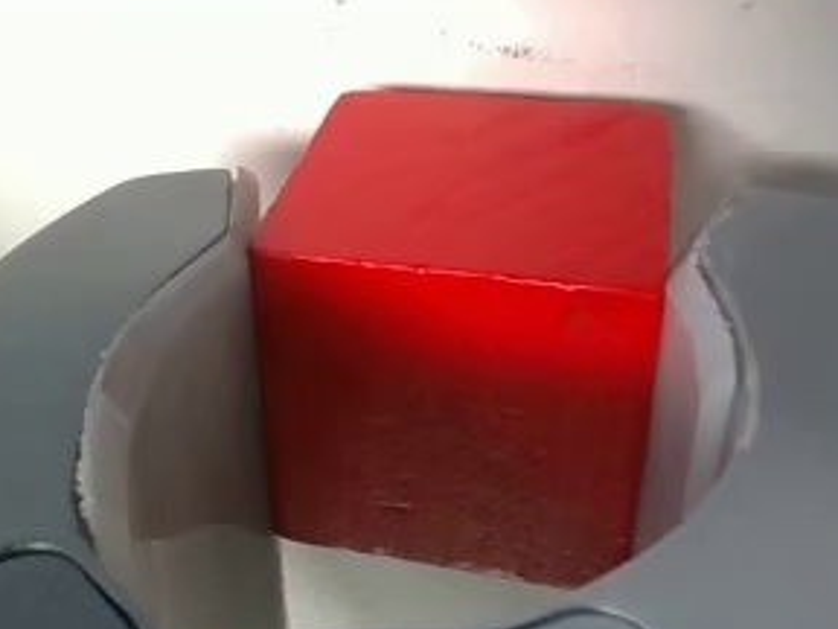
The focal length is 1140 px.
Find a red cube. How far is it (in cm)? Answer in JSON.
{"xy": [469, 321], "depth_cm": 11.0}
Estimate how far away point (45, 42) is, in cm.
16.4
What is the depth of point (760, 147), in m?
0.140
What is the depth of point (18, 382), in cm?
9.0
